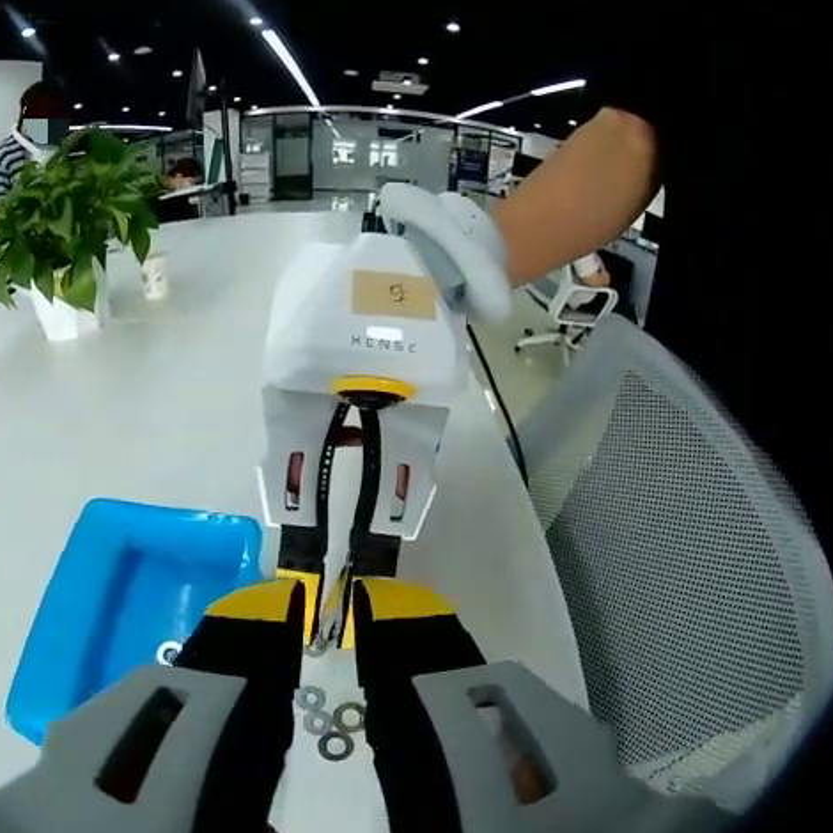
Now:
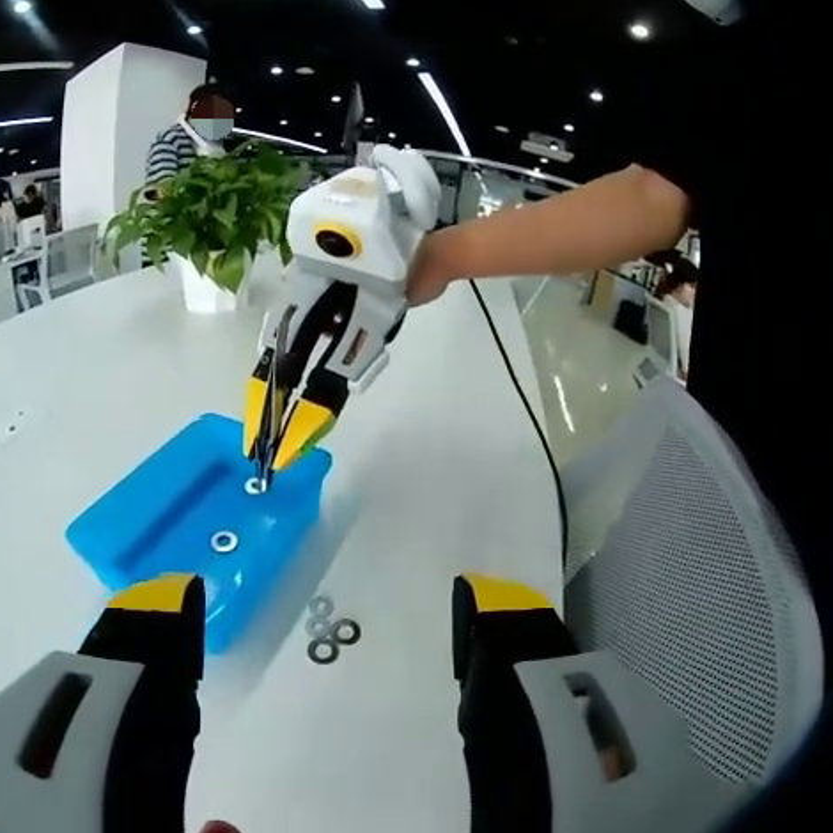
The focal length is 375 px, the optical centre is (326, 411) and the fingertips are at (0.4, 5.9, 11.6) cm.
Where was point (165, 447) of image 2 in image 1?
[65, 554]
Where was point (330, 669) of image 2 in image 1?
[349, 764]
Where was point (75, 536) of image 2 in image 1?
[15, 716]
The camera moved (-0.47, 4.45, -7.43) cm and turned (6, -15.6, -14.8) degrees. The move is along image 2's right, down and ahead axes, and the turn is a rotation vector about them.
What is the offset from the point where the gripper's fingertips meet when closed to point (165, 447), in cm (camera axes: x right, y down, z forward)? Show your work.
Match in image 1: (65, 554)
Lens distortion: too large to triangulate
Depth: about 27.0 cm
Right of the camera: about -12.4 cm
Down from the camera: about 2.8 cm
Offset = (right, down, depth) - fingertips = (-12.4, 2.8, 27.0) - (0.4, 5.9, 11.6) = (-12.8, -3.1, 15.4) cm
Is that point where the fingertips would close? no
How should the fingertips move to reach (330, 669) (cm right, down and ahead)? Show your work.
Match in image 1: (349, 764)
Lens distortion: too large to triangulate
Depth: about 18.5 cm
Right of the camera: about 0.2 cm
Down from the camera: about 15.4 cm
Offset = (right, down, depth) - fingertips = (0.2, 15.4, 18.5) - (0.4, 5.9, 11.6) = (-0.2, 9.5, 6.9) cm
Is that point where the fingertips would close? no
